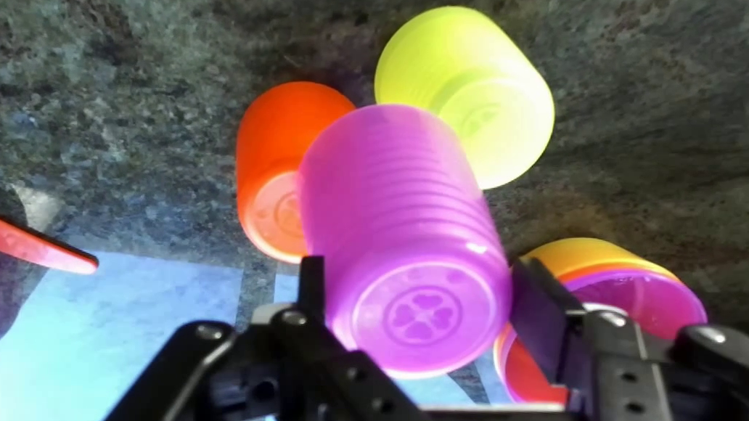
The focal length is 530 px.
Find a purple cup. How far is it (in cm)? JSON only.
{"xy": [393, 209], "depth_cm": 15.2}
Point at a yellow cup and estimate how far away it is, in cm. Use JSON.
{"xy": [455, 70], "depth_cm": 21.7}
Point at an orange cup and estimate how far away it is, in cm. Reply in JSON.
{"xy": [290, 113], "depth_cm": 25.8}
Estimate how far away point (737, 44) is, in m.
0.288
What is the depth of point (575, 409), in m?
0.106
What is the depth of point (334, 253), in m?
0.155
